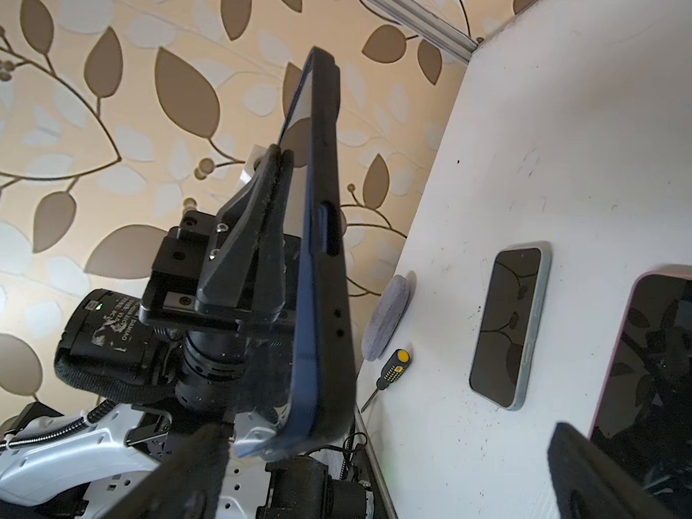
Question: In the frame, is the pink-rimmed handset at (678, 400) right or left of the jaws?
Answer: right

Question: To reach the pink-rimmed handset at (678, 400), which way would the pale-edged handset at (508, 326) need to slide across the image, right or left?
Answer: right

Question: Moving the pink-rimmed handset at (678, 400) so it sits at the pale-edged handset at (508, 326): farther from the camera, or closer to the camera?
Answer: farther

